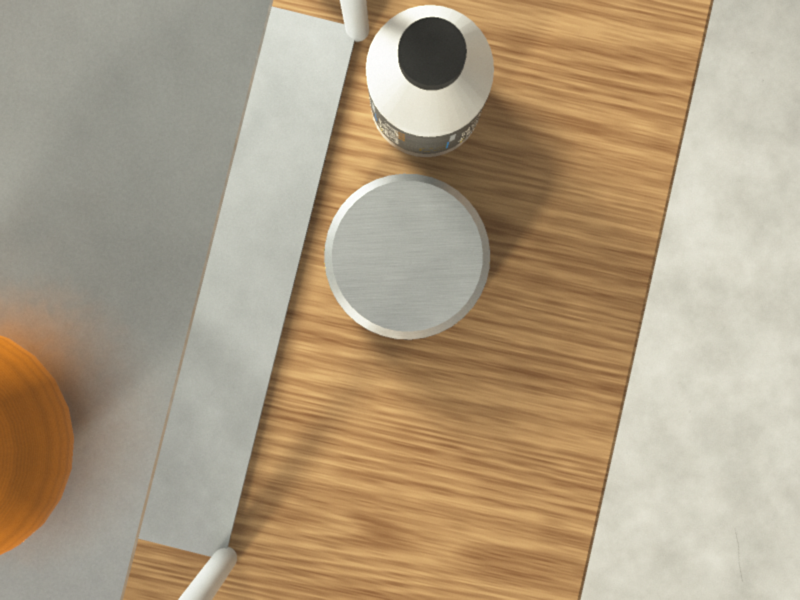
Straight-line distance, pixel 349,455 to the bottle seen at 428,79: 9 in.
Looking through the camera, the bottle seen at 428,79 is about 23 in away.
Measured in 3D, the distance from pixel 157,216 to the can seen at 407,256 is 12 in.
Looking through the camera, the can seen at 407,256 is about 27 in away.
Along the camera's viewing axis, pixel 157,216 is 15 in out.
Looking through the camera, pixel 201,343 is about 28 in away.
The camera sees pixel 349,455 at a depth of 28 in.
